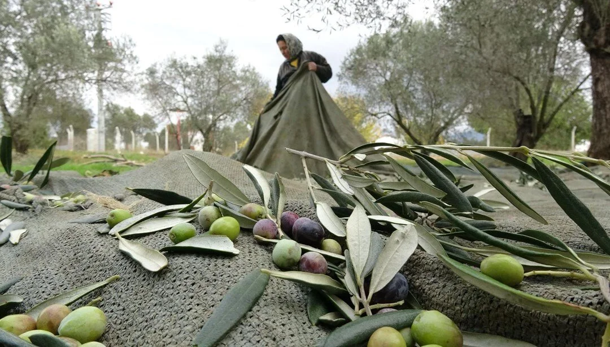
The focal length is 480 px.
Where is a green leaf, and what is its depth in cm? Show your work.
Pixel: (496, 285)
Edge pixels: (419, 243), (602, 317)
Size in the image = √((602 − 419)² + (317 − 243)²) = 197 px
Actual size ≈ 7.8 cm
Distance = focal length × actual size ÷ size in the image = 480 × 7.8 ÷ 197 = 19.0 cm
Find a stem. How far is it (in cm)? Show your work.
Pixel: (560, 274)
Edge pixels: (524, 273), (594, 278)
Size in the image = √((594 − 524)² + (278 − 273)²) = 70 px
Actual size ≈ 2.9 cm
Distance = focal length × actual size ÷ size in the image = 480 × 2.9 ÷ 70 = 19.9 cm
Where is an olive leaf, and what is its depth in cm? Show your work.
Pixel: (69, 297)
Edge pixels: (25, 313), (120, 276)
Size in the image = √((120 − 25)² + (313 − 276)²) = 102 px
Actual size ≈ 4.5 cm
Distance = focal length × actual size ÷ size in the image = 480 × 4.5 ÷ 102 = 21.2 cm
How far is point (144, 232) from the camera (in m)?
0.244
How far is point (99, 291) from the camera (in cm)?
22.3
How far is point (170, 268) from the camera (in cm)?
21.7
